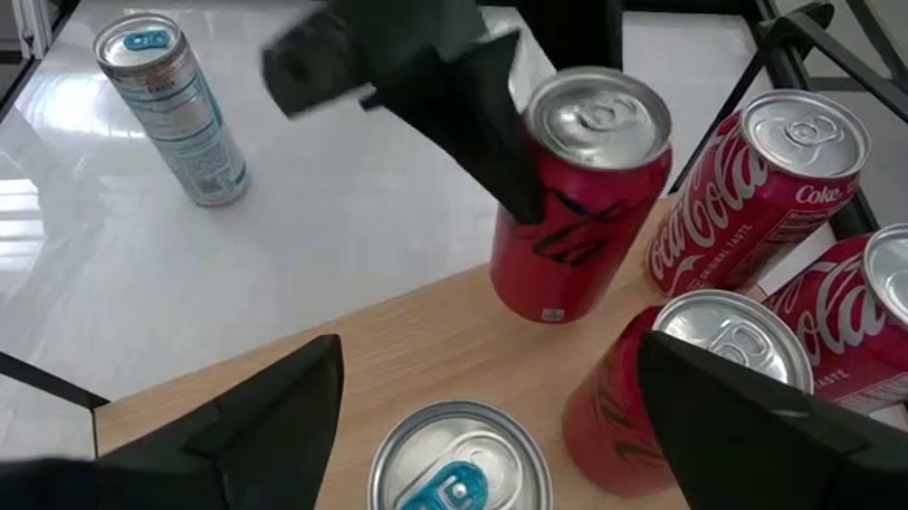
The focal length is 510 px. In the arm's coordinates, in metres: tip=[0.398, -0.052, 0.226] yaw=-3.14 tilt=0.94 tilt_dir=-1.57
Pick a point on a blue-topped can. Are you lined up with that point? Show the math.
Blue-topped can: pixel (460, 481)
Where the gripper would land if lowered vertically: (476, 427)
Offset right in the picture ≈ -0.005 m
Offset up in the picture ≈ -0.014 m
Picture right, in the arm's axes = (cos(yaw), sin(yaw)) = (cos(-3.14), sin(-3.14)) = (-1.000, -0.002)
Picture up, in the arm's axes = (-sin(yaw), cos(yaw)) = (0.002, -1.000)
Move = offset right × picture right + offset up × picture up = -0.005 × (-1.000, -0.002) + (-0.014) × (0.002, -1.000) = (0.005, 0.014) m
New position = tip + move = (0.398, -0.052) + (0.005, 0.014) = (0.403, -0.038) m
Length of the move = √(0.005² + 0.014²) = 0.015 m
Lined up (within 0.02 m)? 0.015 < 0.02, so yes
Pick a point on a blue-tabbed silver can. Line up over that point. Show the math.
Blue-tabbed silver can: pixel (143, 53)
Where the gripper would land if lowered vertically: (476, 427)
Offset right in the picture ≈ -0.190 m
Offset up in the picture ≈ 0.231 m
Picture right, in the arm's axes = (cos(yaw), sin(yaw)) = (cos(-3.14), sin(-3.14)) = (-1.000, -0.002)
Picture up, in the arm's axes = (-sin(yaw), cos(yaw)) = (0.002, -1.000)
Move = offset right × picture right + offset up × picture up = -0.190 × (-1.000, -0.002) + 0.231 × (0.002, -1.000) = (0.190, -0.231) m
New position = tip + move = (0.398, -0.052) + (0.190, -0.231) = (0.588, -0.283) m
Length of the move = √(0.190² + (-0.231)²) = 0.299 m
Already lined up (within 0.02 m)? 0.299 ≥ 0.02, so no
